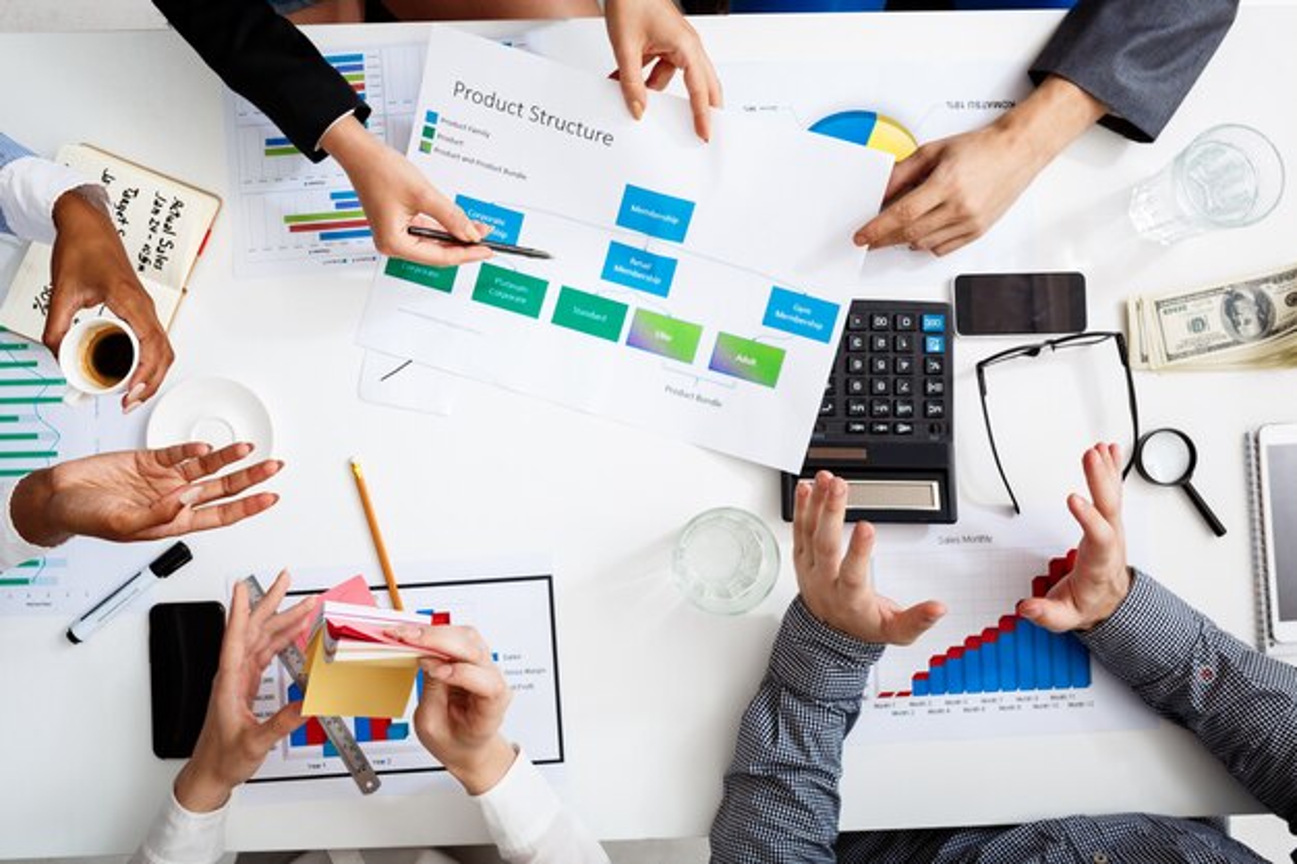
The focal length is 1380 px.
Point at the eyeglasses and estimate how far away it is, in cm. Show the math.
Pixel: (1057, 347)
Edge pixels: (985, 419), (1128, 359)
Apparent size = √((1128 − 985)² + (419 − 359)²) = 155 px
True size ≈ 13.3 cm
Depth = focal length × true size ÷ apparent size = 1380 × 13.3 ÷ 155 = 118.4 cm
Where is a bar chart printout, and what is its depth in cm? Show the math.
Pixel: (987, 655)
Edge pixels: (879, 591), (1153, 715)
Apparent size = √((1153 − 879)² + (715 − 591)²) = 301 px
True size ≈ 25.7 cm
Depth = focal length × true size ÷ apparent size = 1380 × 25.7 ÷ 301 = 117.8 cm
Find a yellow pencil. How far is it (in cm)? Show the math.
Pixel: (378, 537)
Edge pixels: (353, 456), (400, 610)
Apparent size = √((400 − 353)² + (610 − 456)²) = 161 px
True size ≈ 13.8 cm
Depth = focal length × true size ÷ apparent size = 1380 × 13.8 ÷ 161 = 118.3 cm
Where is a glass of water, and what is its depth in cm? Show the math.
Pixel: (1211, 187)
Edge pixels: (1132, 222), (1277, 154)
Apparent size = √((1277 − 1132)² + (222 − 154)²) = 160 px
True size ≈ 13.7 cm
Depth = focal length × true size ÷ apparent size = 1380 × 13.7 ÷ 160 = 118.2 cm
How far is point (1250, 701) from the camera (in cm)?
113.7
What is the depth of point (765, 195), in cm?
116.4
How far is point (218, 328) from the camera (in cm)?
120.3
